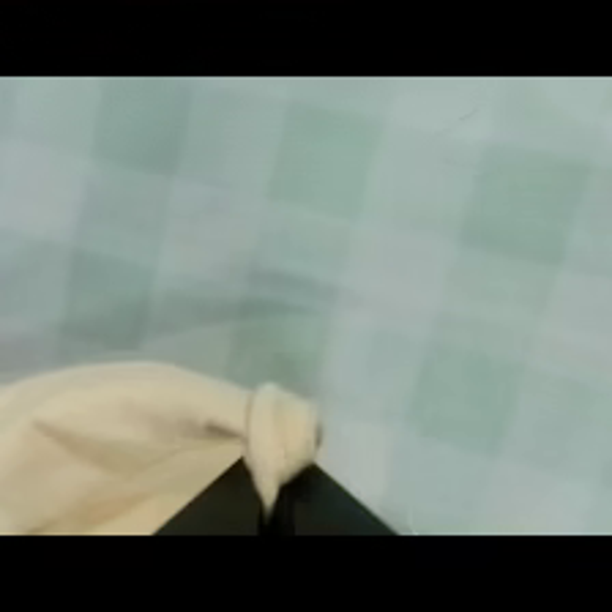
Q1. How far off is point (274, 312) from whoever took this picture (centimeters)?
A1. 27.0 centimeters.

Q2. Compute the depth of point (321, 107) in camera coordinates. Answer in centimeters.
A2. 24.9 centimeters.

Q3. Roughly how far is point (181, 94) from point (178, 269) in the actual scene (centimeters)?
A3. 7.2 centimeters.

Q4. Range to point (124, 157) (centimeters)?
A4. 26.9 centimeters.

